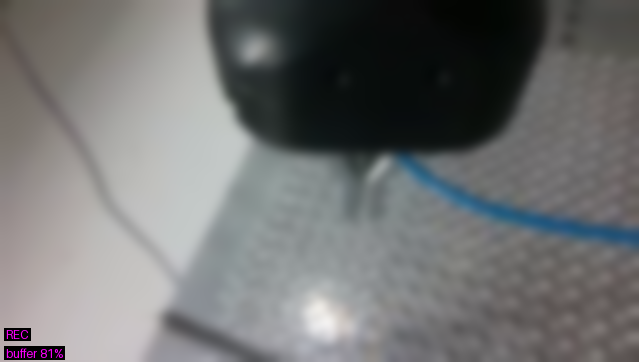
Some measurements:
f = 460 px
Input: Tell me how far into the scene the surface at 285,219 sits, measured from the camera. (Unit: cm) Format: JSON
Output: {"result_cm": 44.1}
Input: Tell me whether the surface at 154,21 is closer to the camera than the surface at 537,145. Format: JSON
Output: {"result": false}
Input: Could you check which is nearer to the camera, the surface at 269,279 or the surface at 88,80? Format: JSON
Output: {"result": "surface at 269,279"}
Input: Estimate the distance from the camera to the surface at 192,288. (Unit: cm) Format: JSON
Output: {"result_cm": 43.1}
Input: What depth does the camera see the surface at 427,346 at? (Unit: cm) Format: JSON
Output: {"result_cm": 35.4}
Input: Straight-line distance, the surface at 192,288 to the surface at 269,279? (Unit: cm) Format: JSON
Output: {"result_cm": 7.6}
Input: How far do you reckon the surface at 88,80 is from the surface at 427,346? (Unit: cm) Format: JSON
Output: {"result_cm": 56.1}
